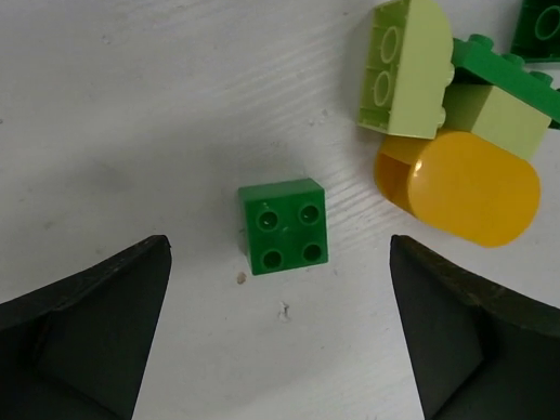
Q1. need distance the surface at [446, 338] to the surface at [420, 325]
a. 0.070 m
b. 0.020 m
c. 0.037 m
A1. b.

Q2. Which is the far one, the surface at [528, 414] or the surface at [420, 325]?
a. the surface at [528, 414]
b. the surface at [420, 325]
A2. b.

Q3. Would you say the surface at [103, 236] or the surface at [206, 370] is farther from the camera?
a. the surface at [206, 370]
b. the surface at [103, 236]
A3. a.

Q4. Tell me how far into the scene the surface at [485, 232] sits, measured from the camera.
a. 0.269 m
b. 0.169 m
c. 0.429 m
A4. b.

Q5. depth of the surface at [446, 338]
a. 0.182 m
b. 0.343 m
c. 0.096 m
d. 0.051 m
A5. c.

